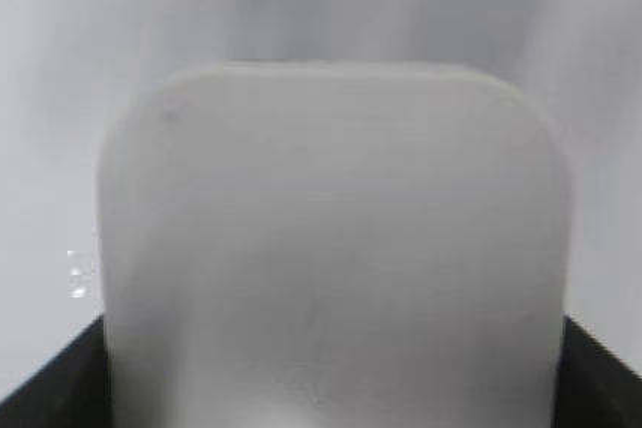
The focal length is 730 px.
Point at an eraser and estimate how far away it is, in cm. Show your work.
Position in the image: (332, 289)
Edges: (105, 325), (561, 325)
Size in the image = 561 - 105 = 456 px
Real size ≈ 6.6 cm
Depth = focal length · real size / size in the image = 730 · 6.6 / 456 = 10.6 cm
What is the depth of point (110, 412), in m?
0.099
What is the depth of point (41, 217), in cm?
17.3
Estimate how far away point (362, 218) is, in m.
0.104
